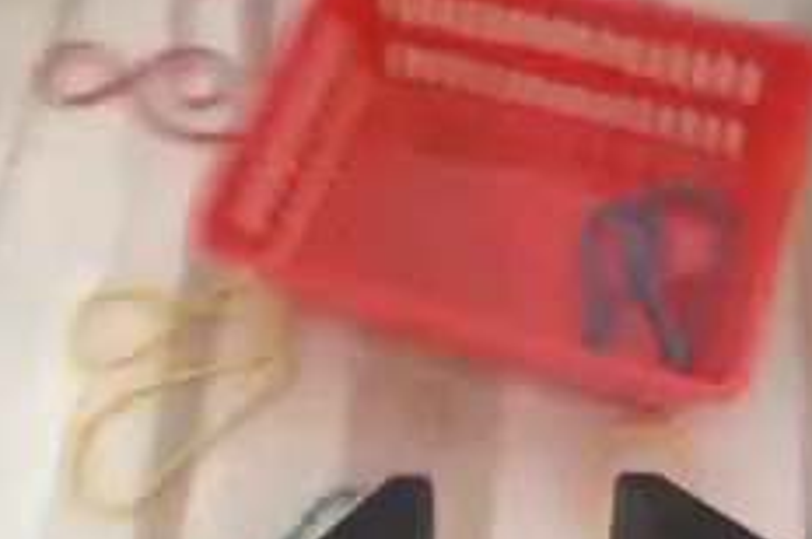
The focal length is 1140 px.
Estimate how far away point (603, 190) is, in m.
0.375
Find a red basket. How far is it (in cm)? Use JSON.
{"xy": [488, 99], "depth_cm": 38.1}
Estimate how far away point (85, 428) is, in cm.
35.8
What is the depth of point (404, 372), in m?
0.357
